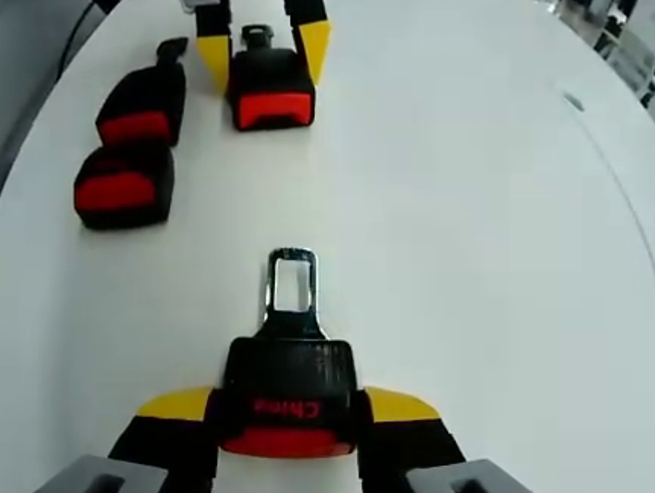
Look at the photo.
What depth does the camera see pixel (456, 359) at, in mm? 149 mm.
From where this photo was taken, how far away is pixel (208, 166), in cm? 17.7 cm.
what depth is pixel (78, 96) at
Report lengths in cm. 19.6 cm.
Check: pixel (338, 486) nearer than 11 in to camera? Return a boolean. True
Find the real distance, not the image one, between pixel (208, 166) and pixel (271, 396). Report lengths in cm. 13.4 cm.
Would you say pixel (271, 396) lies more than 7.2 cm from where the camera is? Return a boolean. True
